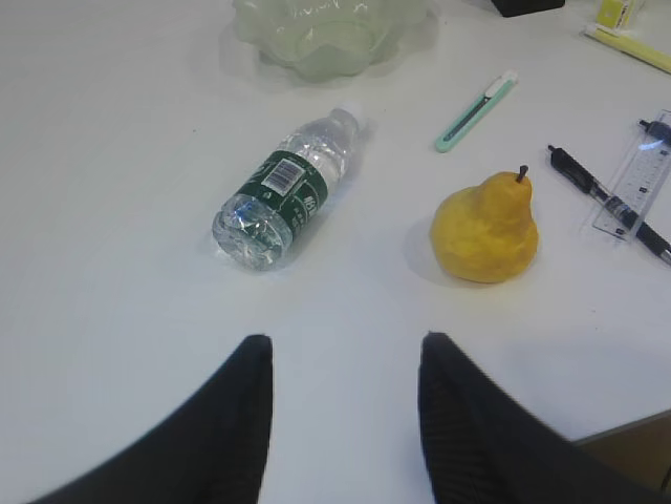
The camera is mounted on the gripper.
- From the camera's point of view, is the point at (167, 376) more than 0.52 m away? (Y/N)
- N
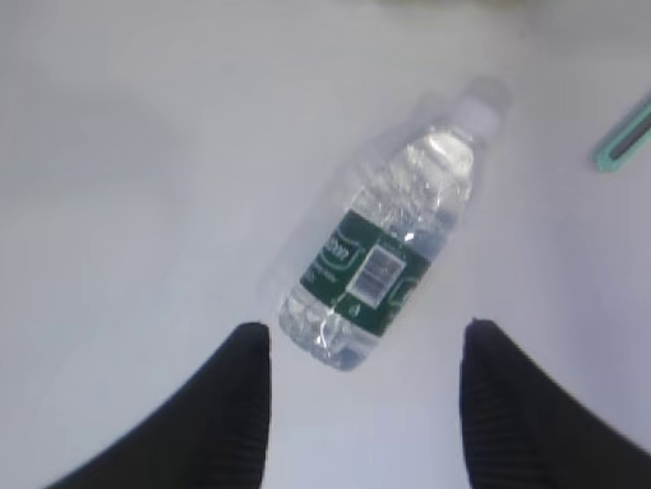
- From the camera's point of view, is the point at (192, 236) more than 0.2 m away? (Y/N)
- Y
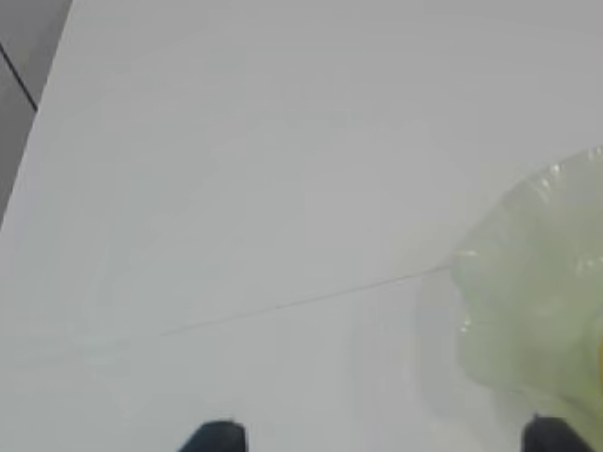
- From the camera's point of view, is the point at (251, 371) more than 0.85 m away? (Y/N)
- N
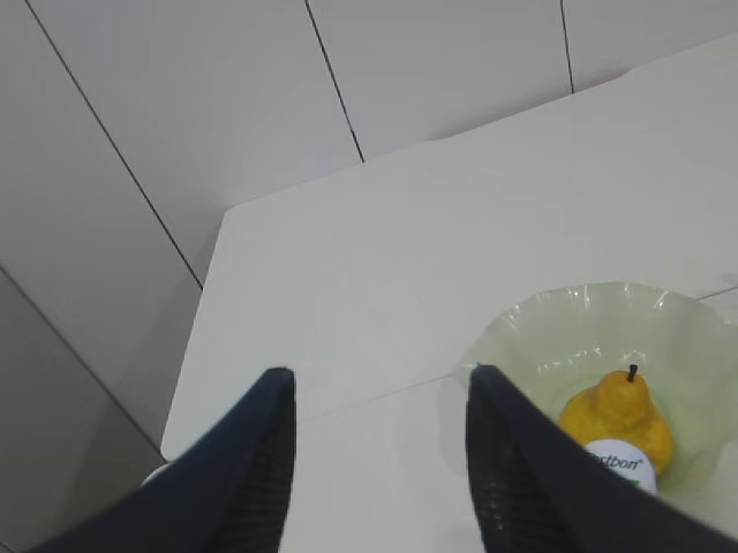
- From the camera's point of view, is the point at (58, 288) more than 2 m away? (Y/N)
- N
